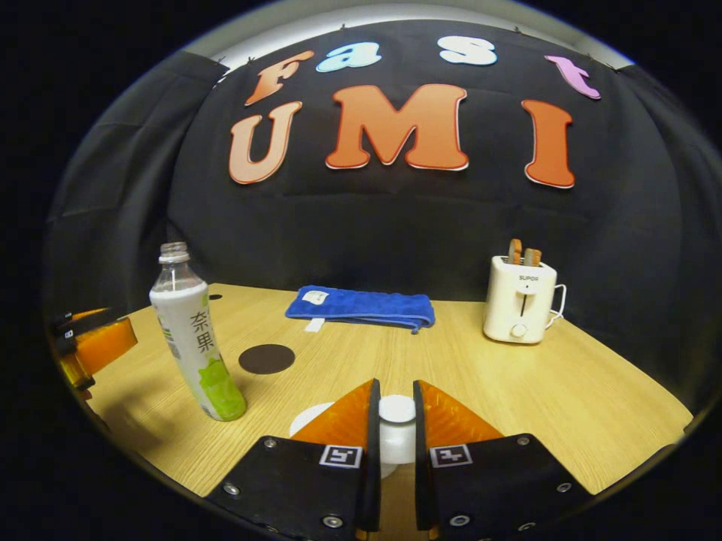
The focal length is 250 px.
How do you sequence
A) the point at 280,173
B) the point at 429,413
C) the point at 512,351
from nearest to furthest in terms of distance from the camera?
1. the point at 429,413
2. the point at 512,351
3. the point at 280,173

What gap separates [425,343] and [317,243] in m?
0.448

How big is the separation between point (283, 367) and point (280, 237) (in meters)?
0.512

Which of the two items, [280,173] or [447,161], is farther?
[280,173]

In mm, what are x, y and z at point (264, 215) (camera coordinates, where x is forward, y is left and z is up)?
(716, 315, 200)

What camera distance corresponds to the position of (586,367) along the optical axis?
0.229 meters

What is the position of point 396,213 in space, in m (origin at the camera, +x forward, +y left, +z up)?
(0.617, -0.092, 0.174)

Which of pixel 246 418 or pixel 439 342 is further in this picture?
pixel 439 342

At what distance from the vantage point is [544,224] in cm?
50.8

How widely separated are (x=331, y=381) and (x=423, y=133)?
664 mm

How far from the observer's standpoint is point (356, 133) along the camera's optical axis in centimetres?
58.0

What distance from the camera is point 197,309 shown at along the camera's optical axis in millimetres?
168

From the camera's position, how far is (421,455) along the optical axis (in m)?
0.059

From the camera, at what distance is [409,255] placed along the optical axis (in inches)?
25.19

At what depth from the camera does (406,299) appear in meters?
0.593

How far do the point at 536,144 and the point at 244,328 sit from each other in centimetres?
88.8

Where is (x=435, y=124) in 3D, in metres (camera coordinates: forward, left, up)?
(0.515, -0.184, 0.451)

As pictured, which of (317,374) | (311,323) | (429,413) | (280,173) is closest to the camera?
(429,413)

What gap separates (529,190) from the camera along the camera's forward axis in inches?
19.52

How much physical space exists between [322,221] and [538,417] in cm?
69.2

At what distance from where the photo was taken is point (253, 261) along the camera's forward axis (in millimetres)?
769

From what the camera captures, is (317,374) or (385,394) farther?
(317,374)

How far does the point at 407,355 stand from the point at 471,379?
119mm
